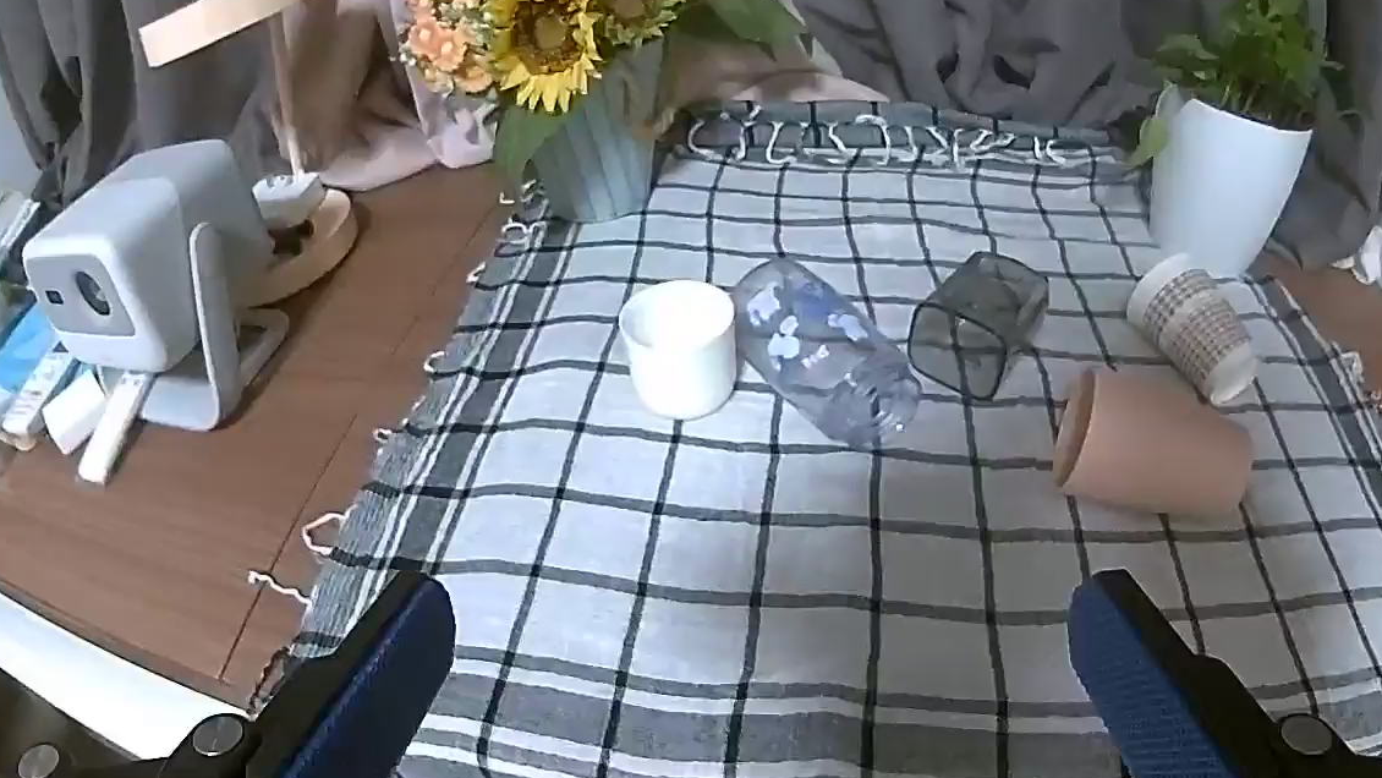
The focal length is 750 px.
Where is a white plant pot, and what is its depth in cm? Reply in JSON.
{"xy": [1226, 188], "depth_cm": 52.0}
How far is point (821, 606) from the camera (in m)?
0.364
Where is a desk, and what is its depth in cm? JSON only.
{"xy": [196, 513], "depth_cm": 40.7}
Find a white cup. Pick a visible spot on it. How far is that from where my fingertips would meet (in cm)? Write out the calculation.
Where the fingertips would meet: pixel (759, 560), depth ≈ 13.1 cm
White cup: pixel (681, 350), depth ≈ 42.3 cm
Forward = object depth - fingertip depth = 42.3 - 13.1 = 29.2 cm
Right of the fingertips ≈ -4.4 cm
Down from the fingertips ≈ -4.3 cm
Total distance = sqrt(forward^2 + right^2 + down^2) = sqrt(29.2^2 + (-4.4)^2 + (-4.3)^2) = 29.8 cm
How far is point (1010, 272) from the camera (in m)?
0.493
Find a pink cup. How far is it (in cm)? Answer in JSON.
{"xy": [1150, 445], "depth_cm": 36.2}
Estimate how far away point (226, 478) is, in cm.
43.1
